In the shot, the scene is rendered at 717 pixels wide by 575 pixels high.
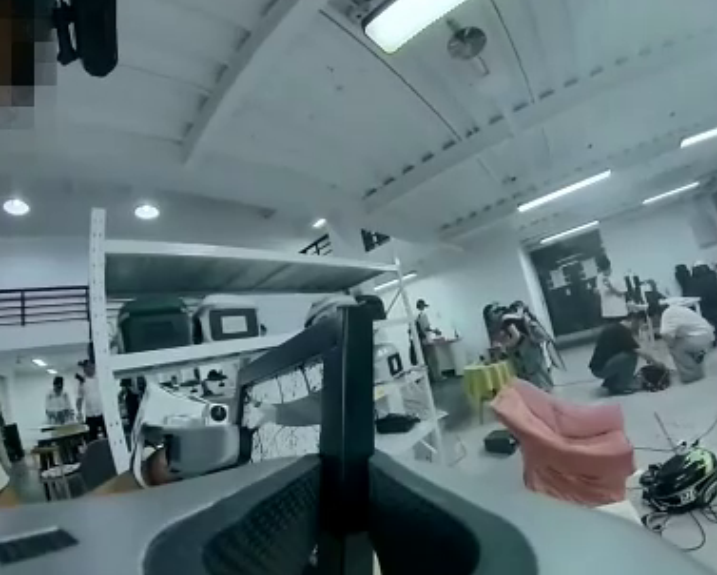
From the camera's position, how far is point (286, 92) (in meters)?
1.690

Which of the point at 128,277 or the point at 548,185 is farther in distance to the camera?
the point at 548,185

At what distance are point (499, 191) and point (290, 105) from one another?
10.679ft

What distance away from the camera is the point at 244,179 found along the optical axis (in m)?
2.219

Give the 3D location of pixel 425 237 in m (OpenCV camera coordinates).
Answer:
(1.044, -0.798, 4.460)

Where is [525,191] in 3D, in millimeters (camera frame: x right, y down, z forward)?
(2552, -1502, 4017)

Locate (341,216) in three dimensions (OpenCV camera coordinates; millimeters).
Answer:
(-175, -749, 2974)

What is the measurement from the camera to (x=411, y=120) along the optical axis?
7.337 feet

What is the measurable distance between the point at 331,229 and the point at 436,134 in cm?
135.7

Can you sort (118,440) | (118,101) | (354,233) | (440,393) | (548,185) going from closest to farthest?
(118,440)
(118,101)
(354,233)
(548,185)
(440,393)

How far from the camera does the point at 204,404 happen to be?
0.257 m

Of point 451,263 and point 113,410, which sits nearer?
point 113,410

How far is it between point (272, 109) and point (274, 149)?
429 mm

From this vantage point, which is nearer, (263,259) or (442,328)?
(263,259)

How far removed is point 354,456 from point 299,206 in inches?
107.68

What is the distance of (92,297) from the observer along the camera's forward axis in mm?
776

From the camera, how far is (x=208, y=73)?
53.45 inches

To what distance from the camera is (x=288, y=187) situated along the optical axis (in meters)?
2.545

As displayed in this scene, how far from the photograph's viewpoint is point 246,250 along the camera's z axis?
4.420 feet

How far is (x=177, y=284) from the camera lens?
4.794 ft

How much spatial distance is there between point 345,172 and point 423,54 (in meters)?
1.358

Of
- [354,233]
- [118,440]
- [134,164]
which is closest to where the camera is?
[118,440]

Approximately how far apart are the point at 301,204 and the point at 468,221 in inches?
122.47
